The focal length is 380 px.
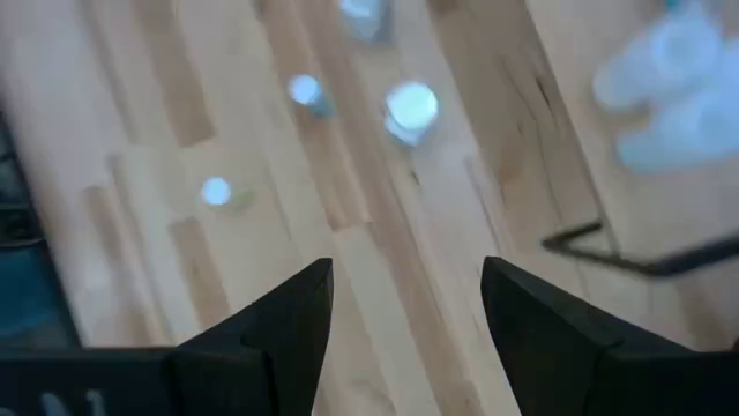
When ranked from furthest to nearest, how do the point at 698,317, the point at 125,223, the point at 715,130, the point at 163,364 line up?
the point at 125,223
the point at 698,317
the point at 715,130
the point at 163,364

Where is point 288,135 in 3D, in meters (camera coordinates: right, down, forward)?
(-0.095, -0.083, 0.409)

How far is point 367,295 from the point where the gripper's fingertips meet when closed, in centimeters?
30.0

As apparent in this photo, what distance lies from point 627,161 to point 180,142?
42.5 centimetres

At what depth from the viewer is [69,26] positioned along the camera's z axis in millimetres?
435

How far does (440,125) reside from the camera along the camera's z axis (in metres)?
0.394

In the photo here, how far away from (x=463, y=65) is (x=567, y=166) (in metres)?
0.151

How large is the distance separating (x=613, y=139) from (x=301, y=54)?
0.315 metres

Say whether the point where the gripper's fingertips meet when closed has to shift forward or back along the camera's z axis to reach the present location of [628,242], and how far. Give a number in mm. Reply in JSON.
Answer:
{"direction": "forward", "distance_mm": 126}

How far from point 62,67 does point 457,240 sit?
1.633 feet

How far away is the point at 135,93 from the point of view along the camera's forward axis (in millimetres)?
426

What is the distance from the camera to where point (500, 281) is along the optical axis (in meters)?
0.092

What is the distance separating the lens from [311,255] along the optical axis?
1.333 ft

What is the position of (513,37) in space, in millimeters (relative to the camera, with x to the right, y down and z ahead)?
(144, -182, 387)

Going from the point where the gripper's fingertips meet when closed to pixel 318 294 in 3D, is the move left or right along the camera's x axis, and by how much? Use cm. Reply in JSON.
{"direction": "left", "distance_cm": 2.3}

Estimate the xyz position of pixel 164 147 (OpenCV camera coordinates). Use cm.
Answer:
(-24.0, -7.3, 42.2)

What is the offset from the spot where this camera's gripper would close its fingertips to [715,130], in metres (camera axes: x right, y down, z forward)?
(0.153, -0.058, 0.069)

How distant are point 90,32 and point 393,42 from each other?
355 millimetres

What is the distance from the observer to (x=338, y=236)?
15.88 inches

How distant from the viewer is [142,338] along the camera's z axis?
42.3 centimetres

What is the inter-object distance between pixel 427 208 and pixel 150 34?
0.373 metres

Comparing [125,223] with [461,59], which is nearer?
[461,59]

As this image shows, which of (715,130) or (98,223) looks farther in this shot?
(98,223)

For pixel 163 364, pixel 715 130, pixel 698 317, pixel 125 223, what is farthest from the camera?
pixel 125 223

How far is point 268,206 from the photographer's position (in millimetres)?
411

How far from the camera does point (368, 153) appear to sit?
40.1 cm
